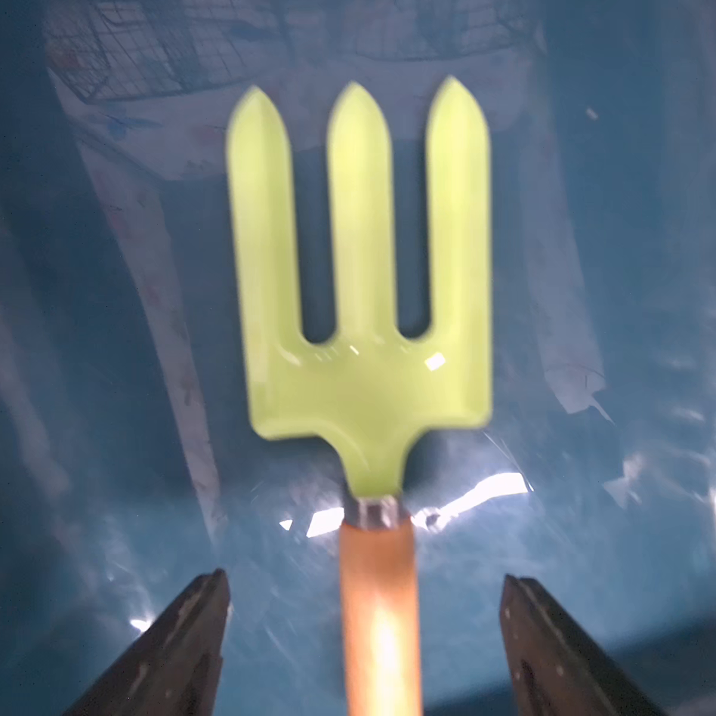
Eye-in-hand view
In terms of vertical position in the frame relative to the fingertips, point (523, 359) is further up.
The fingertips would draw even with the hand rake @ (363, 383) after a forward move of 4.0 cm.
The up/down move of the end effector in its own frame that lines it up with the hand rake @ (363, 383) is 3.0 cm up.
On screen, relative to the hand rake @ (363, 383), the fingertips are lower.
